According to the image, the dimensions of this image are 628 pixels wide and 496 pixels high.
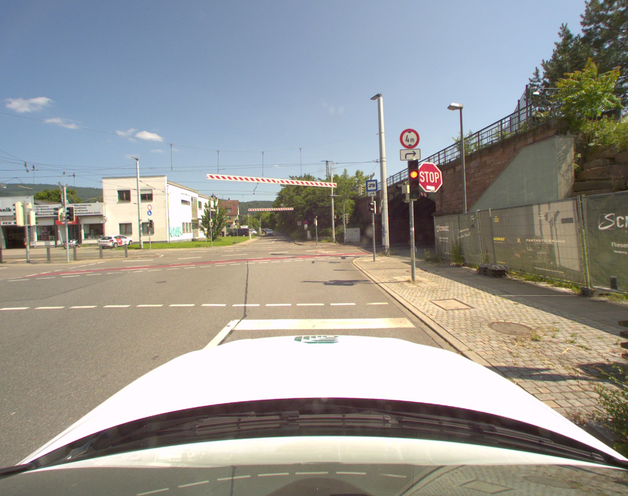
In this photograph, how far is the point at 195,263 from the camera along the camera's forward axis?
14.3 metres

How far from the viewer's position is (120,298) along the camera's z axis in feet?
21.8

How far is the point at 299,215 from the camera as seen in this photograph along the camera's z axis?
133 feet

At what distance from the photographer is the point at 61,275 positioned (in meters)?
11.2

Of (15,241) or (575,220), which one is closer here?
(575,220)

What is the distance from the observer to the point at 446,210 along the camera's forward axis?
18165mm

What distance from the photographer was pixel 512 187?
12569 mm

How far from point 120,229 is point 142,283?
109 ft

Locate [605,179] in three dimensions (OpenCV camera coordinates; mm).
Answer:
(10444, -2449, 9679)

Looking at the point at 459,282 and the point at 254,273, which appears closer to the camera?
the point at 459,282

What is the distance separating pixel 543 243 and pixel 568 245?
65 centimetres

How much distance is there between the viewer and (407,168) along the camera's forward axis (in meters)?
7.75

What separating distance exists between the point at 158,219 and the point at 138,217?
243 inches

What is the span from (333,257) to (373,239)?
18.5 m

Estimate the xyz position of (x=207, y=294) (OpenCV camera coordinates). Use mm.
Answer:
(-2665, 1145, 6841)

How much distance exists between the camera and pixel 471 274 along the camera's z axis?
8.46 metres

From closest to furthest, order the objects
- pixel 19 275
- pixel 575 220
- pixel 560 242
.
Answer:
pixel 575 220 → pixel 560 242 → pixel 19 275

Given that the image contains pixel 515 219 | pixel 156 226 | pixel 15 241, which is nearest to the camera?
pixel 515 219

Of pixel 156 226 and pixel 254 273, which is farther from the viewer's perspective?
pixel 156 226

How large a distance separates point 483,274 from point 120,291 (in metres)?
10.6

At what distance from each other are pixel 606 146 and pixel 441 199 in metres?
8.82

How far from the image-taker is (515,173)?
485 inches

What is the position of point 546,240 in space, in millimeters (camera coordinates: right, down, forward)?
(5411, -189, 6375)
